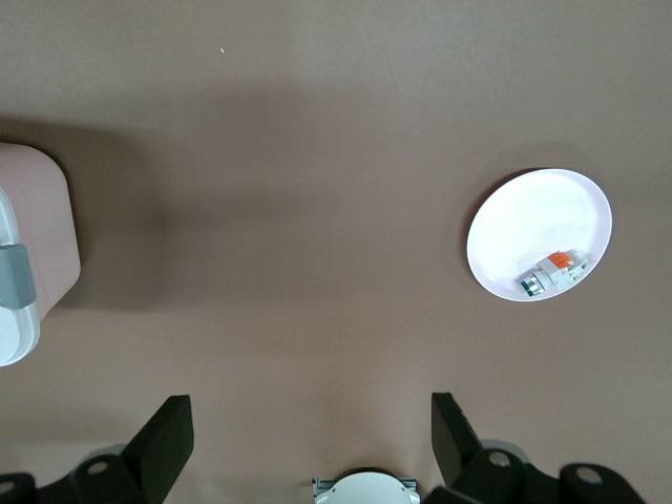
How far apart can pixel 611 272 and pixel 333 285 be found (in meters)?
0.390

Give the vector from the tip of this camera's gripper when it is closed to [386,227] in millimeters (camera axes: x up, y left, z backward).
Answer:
(94, -74, -369)

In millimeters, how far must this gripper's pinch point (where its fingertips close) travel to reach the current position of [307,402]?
528

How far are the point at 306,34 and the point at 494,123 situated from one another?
0.239 metres

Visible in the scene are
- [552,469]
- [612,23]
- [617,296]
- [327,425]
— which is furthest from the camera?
[552,469]

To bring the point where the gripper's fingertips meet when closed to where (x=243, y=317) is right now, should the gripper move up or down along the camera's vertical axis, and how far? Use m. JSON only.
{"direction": "down", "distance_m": 0.033}

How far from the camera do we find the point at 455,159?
49.7 centimetres

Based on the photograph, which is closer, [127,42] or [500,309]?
[127,42]

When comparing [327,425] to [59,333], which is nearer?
[59,333]

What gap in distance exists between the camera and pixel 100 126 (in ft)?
1.560

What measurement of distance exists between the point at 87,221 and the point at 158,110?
17.9 cm

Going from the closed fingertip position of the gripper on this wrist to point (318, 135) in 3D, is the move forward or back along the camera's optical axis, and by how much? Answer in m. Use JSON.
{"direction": "forward", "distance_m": 0.319}

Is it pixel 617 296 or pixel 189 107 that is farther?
pixel 617 296

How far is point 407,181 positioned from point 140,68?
33.4 centimetres

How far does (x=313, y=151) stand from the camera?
1.610 feet

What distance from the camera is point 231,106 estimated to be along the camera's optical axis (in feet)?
1.536

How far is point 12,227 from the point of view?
0.372 metres

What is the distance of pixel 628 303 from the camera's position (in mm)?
585

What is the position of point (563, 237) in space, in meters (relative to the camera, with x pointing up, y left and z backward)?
(0.021, -0.299, -0.537)

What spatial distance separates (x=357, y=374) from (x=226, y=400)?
0.715 ft

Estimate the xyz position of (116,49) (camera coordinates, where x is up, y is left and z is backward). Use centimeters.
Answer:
(22.4, 24.5, -44.2)

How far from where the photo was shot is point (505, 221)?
0.525 meters

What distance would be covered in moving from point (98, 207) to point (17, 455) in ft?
1.690

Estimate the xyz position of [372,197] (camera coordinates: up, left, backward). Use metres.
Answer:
(0.071, -0.043, -0.516)

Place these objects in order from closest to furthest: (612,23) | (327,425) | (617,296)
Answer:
1. (612,23)
2. (617,296)
3. (327,425)

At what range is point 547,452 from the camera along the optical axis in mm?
713

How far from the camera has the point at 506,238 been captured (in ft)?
1.757
